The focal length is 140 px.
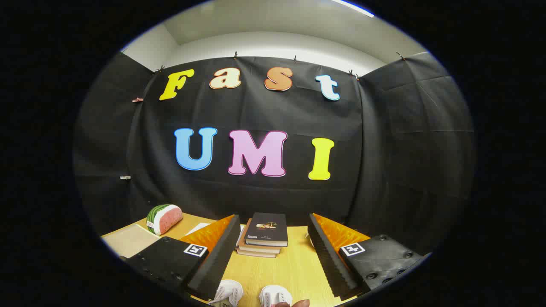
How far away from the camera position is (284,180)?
858mm

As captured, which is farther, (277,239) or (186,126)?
(186,126)

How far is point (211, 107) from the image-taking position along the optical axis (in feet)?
2.65

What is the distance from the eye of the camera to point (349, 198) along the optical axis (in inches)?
36.20

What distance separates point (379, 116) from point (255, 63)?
42.02 inches

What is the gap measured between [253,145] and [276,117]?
0.802 feet

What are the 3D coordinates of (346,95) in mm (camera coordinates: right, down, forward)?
(563, -587, 924)

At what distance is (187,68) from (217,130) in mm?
803

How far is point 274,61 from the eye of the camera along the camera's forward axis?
857 millimetres

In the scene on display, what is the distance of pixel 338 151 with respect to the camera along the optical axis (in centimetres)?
90.3

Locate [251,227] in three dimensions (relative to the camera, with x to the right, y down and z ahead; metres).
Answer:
(-0.107, 0.322, 0.507)

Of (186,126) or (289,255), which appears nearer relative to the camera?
(289,255)

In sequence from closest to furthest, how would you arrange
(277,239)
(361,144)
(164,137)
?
(277,239), (164,137), (361,144)

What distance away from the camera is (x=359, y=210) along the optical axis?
0.88m

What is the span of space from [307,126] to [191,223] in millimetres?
998

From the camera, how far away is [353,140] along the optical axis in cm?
92.1

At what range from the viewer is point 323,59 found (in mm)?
947

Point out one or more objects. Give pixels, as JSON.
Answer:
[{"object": "wooden table", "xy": [294, 264]}, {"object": "watermelon-slice toy", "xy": [164, 218]}, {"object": "flat beige board", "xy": [128, 239]}]
